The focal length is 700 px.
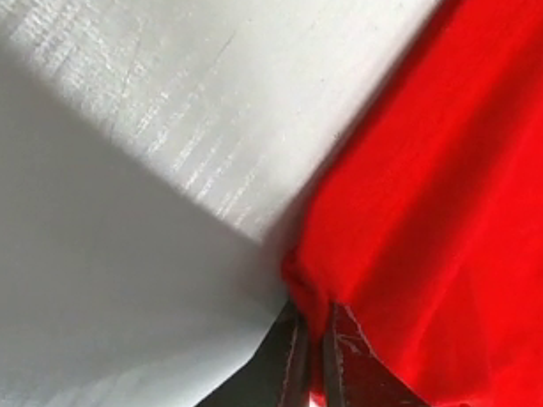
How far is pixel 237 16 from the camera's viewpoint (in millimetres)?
106

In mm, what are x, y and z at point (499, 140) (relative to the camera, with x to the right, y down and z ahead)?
(55, -15, 163)

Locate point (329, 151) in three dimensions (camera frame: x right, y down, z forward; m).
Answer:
(0.011, -0.009, 0.133)

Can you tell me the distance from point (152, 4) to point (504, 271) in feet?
0.47

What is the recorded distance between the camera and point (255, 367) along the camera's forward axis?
0.10m

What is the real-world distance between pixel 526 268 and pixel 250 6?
143 millimetres

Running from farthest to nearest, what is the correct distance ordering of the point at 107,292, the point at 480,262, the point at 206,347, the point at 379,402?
the point at 480,262
the point at 206,347
the point at 107,292
the point at 379,402

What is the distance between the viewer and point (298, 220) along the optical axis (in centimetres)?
13.7

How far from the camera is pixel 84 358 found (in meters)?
0.12

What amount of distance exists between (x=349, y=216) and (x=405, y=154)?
0.061ft

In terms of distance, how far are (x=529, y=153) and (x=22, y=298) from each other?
13.3cm

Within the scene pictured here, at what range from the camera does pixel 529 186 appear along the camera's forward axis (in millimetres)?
189

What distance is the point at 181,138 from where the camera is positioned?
0.359 feet

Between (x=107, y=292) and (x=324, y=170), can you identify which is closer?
(x=107, y=292)

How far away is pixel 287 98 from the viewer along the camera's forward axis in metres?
0.12

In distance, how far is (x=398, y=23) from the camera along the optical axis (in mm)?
129

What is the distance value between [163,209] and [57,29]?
0.114 feet

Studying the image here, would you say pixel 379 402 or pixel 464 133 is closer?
pixel 379 402

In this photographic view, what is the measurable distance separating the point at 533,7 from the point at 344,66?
0.06 metres

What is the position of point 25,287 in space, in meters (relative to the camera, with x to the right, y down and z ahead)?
(-0.036, 0.013, 0.103)

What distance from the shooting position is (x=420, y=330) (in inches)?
6.74

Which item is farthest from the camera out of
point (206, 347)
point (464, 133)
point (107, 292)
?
point (464, 133)

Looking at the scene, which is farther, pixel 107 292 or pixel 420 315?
pixel 420 315
